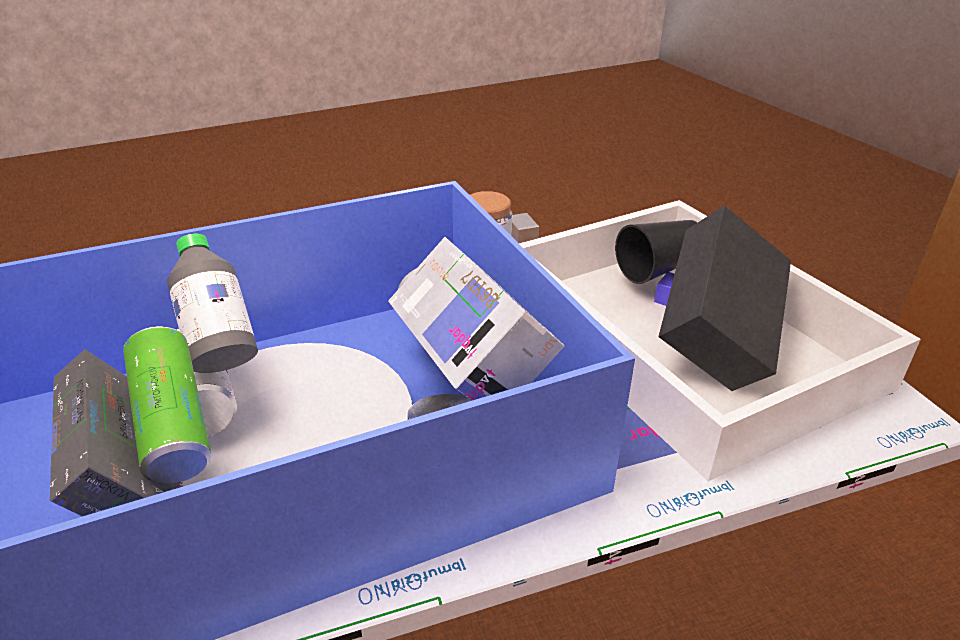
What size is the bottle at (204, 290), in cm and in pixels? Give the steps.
True span ≈ 14.2 cm
Edge pixels: (188, 235), (227, 369)
Span in the image = √((227 - 188)² + (369 - 235)²) = 140 px
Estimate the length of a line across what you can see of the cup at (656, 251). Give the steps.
True span ≈ 6.9 cm
Edge pixels: (654, 223), (659, 275)
Span in the image = √((659 - 654)² + (275 - 223)²) = 52 px
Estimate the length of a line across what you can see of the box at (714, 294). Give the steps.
True span ≈ 13.2 cm
Edge pixels: (672, 283), (783, 312)
Span in the image = √((783 - 672)² + (312 - 283)²) = 115 px
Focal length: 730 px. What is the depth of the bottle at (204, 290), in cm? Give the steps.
Distance from the camera = focal length × true span / span in the image = 730 × 14.2 / 140 = 74.0 cm
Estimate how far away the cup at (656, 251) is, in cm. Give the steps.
Distance from the camera = focal length × true span / span in the image = 730 × 6.9 / 52 = 96.9 cm
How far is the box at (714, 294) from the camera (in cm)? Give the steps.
Distance from the camera = focal length × true span / span in the image = 730 × 13.2 / 115 = 83.8 cm
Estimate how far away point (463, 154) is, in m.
3.833
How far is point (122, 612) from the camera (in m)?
0.542
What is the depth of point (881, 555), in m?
1.796
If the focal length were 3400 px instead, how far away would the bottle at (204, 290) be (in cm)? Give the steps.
Distance from the camera = focal length × true span / span in the image = 3400 × 14.2 / 140 = 344.9 cm
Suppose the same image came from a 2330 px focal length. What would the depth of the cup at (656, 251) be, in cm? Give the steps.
Distance from the camera = focal length × true span / span in the image = 2330 × 6.9 / 52 = 309.2 cm
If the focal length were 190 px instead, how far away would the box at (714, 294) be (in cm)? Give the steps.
Distance from the camera = focal length × true span / span in the image = 190 × 13.2 / 115 = 21.8 cm
